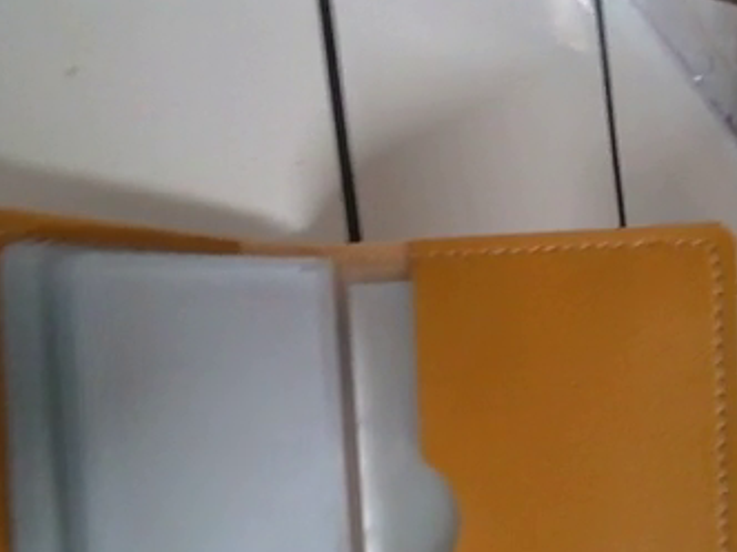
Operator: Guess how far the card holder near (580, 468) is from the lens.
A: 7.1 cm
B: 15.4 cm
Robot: B
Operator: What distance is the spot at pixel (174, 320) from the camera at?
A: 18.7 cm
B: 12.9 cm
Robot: B
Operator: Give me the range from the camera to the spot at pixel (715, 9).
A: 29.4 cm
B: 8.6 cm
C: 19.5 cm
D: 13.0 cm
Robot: A
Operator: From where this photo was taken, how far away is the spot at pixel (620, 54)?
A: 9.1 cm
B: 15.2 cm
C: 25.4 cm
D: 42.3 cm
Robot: C
